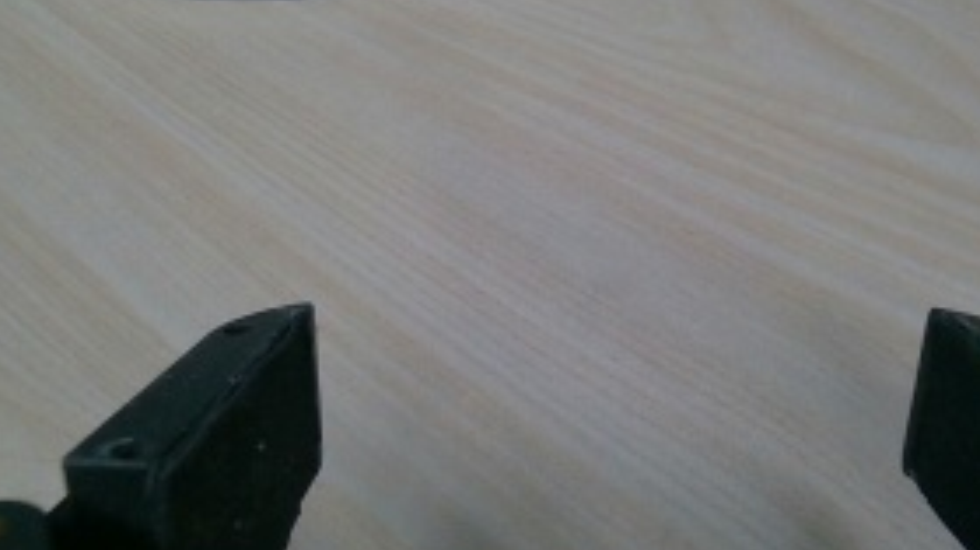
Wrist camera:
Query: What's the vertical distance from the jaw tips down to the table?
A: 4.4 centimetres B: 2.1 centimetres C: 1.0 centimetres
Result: B
